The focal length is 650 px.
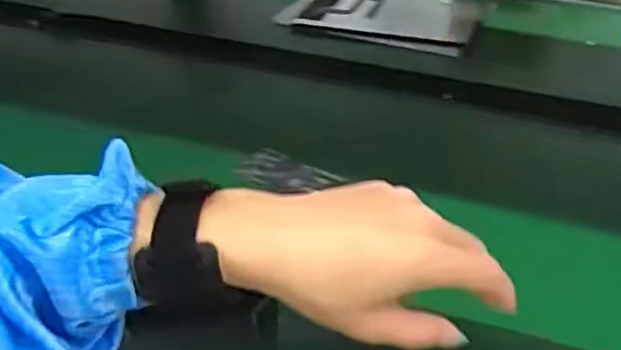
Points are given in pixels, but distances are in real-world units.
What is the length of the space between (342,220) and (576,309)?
288 mm

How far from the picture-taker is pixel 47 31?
0.957 m

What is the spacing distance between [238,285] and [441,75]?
20.06 inches

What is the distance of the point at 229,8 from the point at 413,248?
28.96 inches

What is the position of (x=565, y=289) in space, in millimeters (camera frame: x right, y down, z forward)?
(211, 96, 515)

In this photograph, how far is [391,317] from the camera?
323mm

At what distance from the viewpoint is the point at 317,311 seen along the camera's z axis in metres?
0.322

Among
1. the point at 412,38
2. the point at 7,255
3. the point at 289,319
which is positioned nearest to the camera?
the point at 7,255

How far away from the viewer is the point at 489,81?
0.737 m

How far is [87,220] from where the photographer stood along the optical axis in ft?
1.025

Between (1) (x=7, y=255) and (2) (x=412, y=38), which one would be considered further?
(2) (x=412, y=38)

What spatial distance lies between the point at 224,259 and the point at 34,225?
0.259 feet

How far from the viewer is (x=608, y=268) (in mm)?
501

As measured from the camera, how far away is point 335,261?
31.0 centimetres

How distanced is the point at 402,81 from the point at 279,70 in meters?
0.161

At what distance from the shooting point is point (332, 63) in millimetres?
816

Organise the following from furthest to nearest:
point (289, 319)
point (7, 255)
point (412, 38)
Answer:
point (412, 38), point (289, 319), point (7, 255)

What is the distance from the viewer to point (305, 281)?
1.022 ft

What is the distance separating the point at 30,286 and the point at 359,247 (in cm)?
14.1

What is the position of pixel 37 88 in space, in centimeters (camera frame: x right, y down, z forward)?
(-35.4, -11.9, 95.9)

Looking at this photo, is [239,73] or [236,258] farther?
[239,73]

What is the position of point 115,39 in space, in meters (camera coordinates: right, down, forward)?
(-0.247, -0.180, 0.919)
